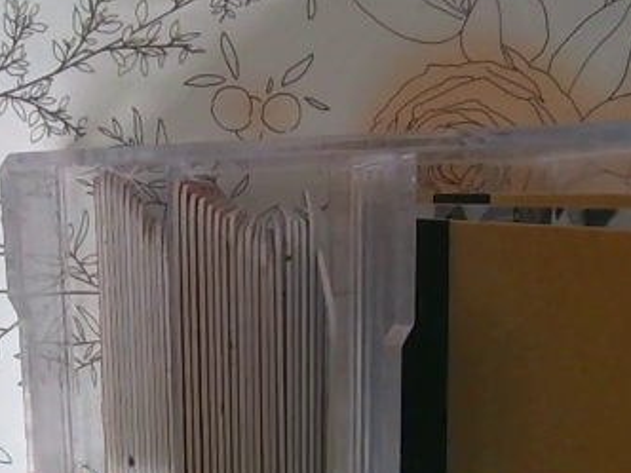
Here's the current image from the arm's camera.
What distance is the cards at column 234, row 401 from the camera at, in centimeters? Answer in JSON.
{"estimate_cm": 9.3}

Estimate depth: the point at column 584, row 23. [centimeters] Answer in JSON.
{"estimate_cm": 14.2}

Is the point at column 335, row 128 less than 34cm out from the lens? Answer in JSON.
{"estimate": true}

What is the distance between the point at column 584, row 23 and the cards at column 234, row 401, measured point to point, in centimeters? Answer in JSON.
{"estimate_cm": 9.6}

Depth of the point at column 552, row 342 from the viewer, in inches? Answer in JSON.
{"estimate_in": 3.5}

